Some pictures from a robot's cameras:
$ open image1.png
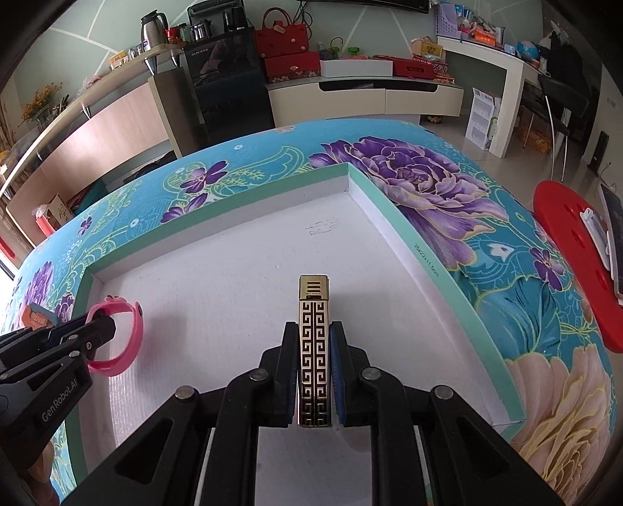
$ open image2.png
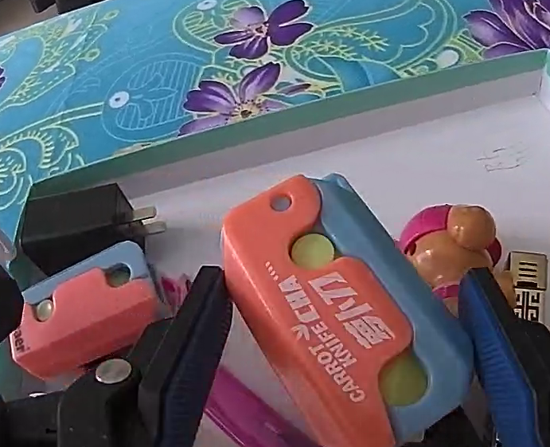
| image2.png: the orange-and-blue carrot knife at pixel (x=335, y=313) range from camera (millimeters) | 104 |
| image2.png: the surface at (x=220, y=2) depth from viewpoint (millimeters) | 339 |
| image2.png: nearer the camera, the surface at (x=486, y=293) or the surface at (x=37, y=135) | surface at (x=486, y=293) |
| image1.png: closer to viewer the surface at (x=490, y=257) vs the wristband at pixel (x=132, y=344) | wristband at pixel (x=132, y=344) |
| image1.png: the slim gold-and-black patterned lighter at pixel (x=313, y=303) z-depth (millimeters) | 121 |
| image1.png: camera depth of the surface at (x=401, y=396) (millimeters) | 62 |
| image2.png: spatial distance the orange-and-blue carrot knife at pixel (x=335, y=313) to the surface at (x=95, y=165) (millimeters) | 182 |
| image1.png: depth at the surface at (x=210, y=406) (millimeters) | 62 |
